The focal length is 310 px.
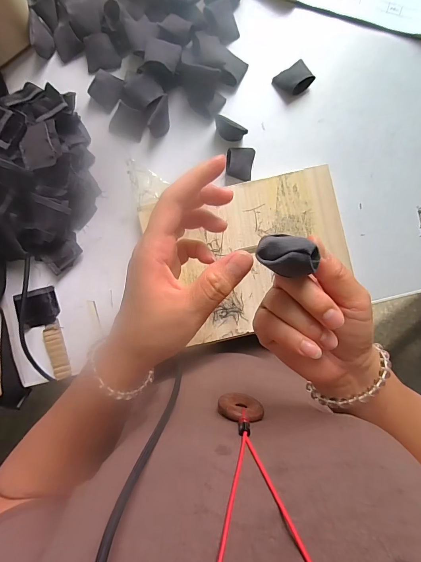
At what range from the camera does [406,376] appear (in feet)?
3.87

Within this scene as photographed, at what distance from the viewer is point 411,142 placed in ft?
1.35

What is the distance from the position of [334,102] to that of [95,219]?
355 mm

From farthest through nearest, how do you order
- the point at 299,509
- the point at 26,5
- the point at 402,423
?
the point at 26,5
the point at 402,423
the point at 299,509

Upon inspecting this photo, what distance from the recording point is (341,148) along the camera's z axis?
16.28 inches

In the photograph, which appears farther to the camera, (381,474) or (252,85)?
(252,85)

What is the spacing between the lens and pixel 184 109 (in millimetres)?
409

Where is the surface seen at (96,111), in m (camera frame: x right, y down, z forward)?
(-0.152, -0.226, 0.415)

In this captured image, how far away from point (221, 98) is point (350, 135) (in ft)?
0.58

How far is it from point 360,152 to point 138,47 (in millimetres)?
311

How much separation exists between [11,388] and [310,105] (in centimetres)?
55.0

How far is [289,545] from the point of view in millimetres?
167

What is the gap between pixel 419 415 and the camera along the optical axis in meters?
0.28

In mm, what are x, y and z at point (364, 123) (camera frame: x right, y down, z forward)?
(205, -209, 413)

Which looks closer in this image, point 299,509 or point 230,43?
point 299,509

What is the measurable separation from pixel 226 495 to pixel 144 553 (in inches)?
2.04

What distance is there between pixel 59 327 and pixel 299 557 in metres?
0.36

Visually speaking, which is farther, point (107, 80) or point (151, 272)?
point (107, 80)

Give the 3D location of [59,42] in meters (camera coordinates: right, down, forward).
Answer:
(-0.199, -0.314, 0.408)

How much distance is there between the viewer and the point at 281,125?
16.40 inches

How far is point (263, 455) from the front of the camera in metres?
0.21

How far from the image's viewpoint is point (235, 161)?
1.282 ft

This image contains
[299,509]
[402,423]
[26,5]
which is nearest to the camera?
[299,509]
